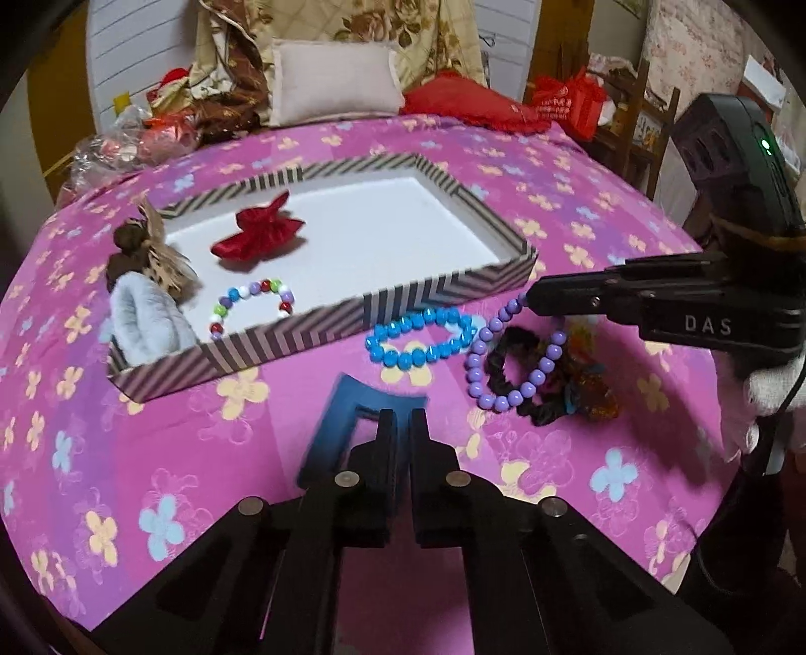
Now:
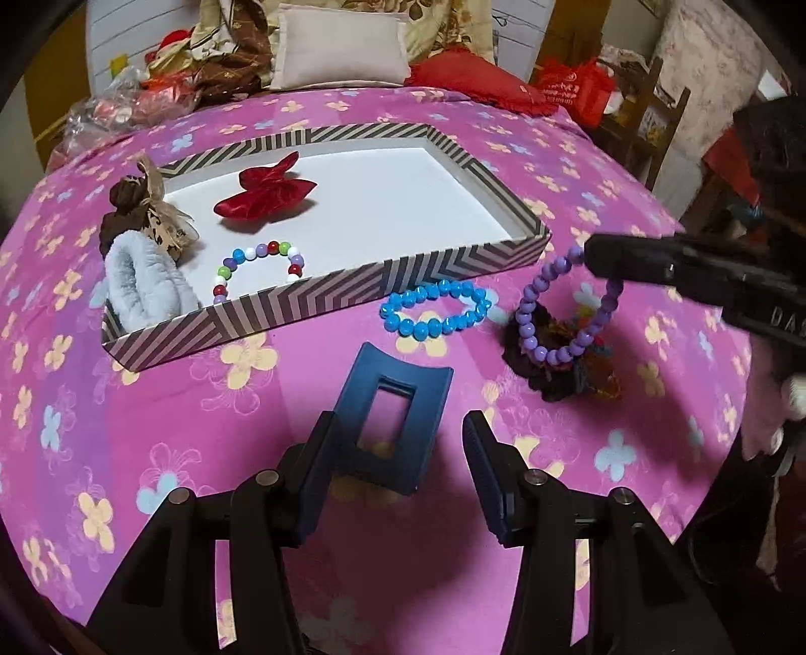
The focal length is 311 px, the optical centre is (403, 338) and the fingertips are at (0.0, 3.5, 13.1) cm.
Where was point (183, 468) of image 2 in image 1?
[182, 492]
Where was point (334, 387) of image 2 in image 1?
[320, 418]
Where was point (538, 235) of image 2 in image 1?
[523, 256]
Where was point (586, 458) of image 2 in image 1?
[580, 479]
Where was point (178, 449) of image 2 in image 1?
[177, 474]
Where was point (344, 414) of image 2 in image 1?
[321, 443]
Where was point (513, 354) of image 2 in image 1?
[499, 379]
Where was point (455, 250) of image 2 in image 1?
[434, 279]
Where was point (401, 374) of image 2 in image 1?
[379, 403]
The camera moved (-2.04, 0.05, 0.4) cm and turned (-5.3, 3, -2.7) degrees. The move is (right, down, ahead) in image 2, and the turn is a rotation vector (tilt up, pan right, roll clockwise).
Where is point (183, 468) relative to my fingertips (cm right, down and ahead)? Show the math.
Same point in image 1: (182, 492)
Lens distortion: too large to triangulate
Estimated depth ~ 12.8 cm
Right of the camera ~ -12.1 cm
Down from the camera ~ 7.2 cm
From the fingertips = (right, down, depth) - fingertips = (-12.1, 7.2, 12.8) - (0.0, 3.5, 13.1) = (-12.1, 3.7, -0.3) cm
Between the fingers? no
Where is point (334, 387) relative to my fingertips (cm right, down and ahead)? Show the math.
Same point in image 1: (320, 418)
Lens distortion: too large to triangulate
Estimated depth ~ 17.0 cm
Right of the camera ~ -3.9 cm
Down from the camera ~ 2.8 cm
From the fingertips = (right, down, depth) - fingertips = (-3.9, 2.8, 17.0) - (0.0, 3.5, 13.1) = (-3.9, -0.7, 3.9) cm
Between the fingers? no
